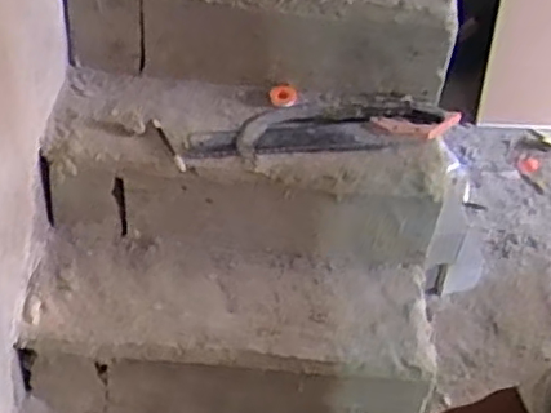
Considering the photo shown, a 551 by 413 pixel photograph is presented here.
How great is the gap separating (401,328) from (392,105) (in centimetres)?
43.3

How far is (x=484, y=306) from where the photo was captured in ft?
6.013

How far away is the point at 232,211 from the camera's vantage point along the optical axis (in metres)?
1.487

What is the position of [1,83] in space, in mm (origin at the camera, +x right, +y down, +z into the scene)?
(-428, -193, 1178)

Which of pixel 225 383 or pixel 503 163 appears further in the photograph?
pixel 503 163

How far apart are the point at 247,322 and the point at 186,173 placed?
30.2 centimetres

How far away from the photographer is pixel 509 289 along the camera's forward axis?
1883 mm

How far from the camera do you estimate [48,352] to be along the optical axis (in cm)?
139.8

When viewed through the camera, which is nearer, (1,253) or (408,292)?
(1,253)

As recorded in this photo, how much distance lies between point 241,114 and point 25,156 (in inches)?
17.51

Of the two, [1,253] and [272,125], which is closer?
[1,253]

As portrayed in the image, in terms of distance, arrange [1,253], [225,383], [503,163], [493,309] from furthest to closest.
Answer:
[503,163], [493,309], [225,383], [1,253]

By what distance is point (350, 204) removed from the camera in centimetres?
143.0

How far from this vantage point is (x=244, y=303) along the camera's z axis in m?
1.477

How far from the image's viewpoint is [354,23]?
144.2cm

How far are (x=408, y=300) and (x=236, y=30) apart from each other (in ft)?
2.035

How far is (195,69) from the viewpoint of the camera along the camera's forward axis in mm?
1535

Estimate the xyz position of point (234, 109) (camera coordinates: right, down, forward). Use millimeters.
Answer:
(-84, -199, 1561)

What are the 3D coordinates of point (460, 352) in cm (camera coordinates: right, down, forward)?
(40.8, 32.4, 171.4)

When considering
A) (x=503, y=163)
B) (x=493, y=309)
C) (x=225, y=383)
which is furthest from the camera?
(x=503, y=163)

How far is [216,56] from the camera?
151.4 cm

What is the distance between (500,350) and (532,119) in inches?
42.84

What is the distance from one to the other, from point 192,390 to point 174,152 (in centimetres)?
45.2
